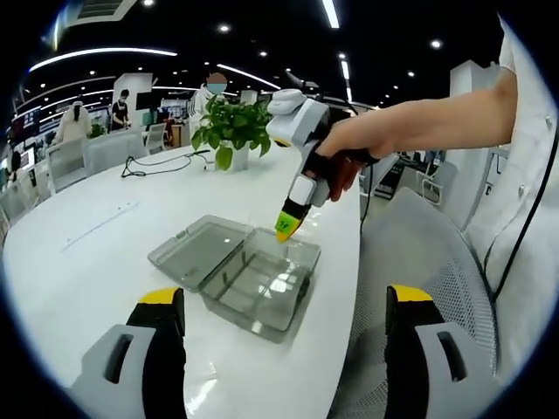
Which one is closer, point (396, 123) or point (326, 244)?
point (396, 123)

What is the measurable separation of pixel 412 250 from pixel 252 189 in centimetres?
47.0

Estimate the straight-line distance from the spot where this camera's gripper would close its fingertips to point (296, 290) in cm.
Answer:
15.4

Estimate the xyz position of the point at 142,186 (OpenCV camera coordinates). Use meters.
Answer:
(-0.492, -0.078, 0.504)

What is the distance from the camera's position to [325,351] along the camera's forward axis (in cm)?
16.9

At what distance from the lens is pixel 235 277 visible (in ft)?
0.857

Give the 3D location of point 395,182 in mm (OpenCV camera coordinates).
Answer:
(1909, -438, 2711)

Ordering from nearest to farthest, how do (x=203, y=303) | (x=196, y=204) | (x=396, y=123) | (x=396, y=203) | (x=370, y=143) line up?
(x=396, y=123) < (x=370, y=143) < (x=203, y=303) < (x=396, y=203) < (x=196, y=204)

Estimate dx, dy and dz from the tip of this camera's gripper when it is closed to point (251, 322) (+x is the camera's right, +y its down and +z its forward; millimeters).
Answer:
(-37, 61, 49)

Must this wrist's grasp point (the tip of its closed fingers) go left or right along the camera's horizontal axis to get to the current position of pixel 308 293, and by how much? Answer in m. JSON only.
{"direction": "right", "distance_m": 0.034}

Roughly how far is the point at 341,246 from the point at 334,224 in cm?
8.6

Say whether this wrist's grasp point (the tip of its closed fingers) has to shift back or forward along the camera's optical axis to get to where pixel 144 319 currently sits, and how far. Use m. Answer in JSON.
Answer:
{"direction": "back", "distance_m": 0.060}

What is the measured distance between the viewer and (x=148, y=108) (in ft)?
7.919

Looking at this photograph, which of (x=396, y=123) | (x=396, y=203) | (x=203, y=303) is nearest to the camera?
(x=396, y=123)

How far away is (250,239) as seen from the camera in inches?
11.50

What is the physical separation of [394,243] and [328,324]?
0.613 ft

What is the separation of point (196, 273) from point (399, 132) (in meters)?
0.306

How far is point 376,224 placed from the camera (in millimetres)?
385

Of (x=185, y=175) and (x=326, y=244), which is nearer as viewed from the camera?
(x=326, y=244)

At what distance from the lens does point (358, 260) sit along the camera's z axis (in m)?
0.329

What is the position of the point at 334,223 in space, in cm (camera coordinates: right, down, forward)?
(12.9, 3.6, 44.8)

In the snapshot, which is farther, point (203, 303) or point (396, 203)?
point (396, 203)

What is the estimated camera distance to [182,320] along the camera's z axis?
0.253ft

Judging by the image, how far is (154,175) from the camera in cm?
60.4

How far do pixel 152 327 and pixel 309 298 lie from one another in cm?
23.0

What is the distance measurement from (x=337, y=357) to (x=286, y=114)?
0.303 metres

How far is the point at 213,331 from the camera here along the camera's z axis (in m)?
0.176
